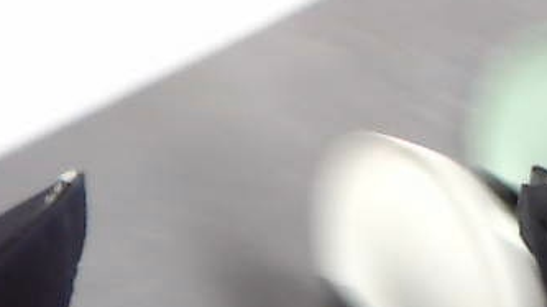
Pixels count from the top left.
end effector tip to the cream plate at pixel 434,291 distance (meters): 0.420
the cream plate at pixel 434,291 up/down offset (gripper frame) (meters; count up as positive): -0.270
